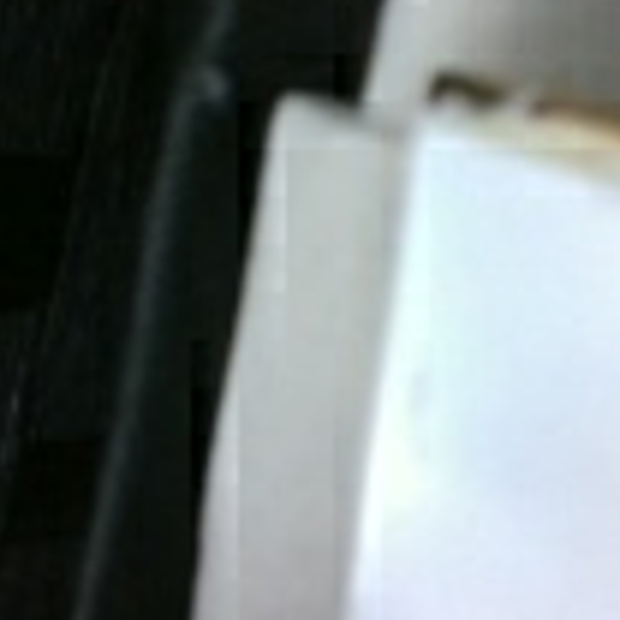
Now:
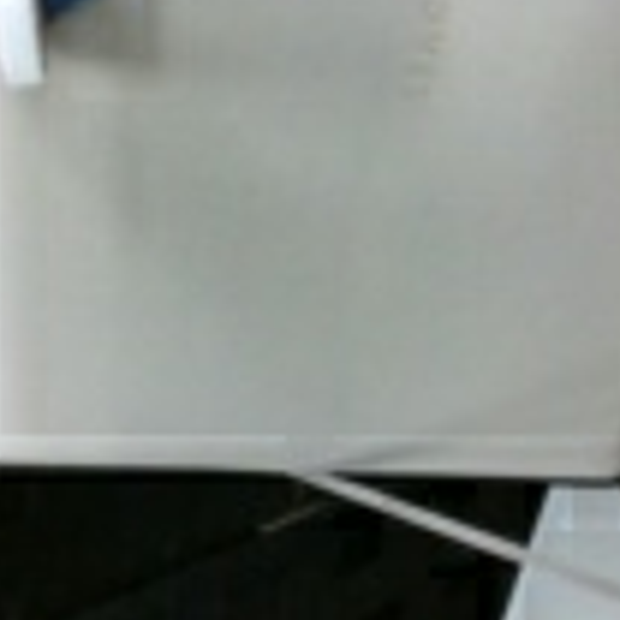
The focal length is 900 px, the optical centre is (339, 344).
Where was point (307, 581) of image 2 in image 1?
out of view
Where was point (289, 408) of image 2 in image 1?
out of view
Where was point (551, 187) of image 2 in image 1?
out of view
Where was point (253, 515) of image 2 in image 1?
out of view
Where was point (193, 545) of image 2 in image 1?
out of view
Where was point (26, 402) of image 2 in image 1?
out of view
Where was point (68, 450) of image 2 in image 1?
out of view
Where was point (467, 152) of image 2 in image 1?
out of view
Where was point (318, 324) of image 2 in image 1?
out of view
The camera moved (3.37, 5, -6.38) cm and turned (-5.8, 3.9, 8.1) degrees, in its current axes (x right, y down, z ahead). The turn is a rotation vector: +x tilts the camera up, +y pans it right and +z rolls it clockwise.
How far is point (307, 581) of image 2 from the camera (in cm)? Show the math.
Same point in image 1: out of view, so can't triangulate
Depth by eye ≈ 42.1 cm
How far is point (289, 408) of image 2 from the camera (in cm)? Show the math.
Same point in image 1: out of view, so can't triangulate
Depth by eye ≈ 21.7 cm
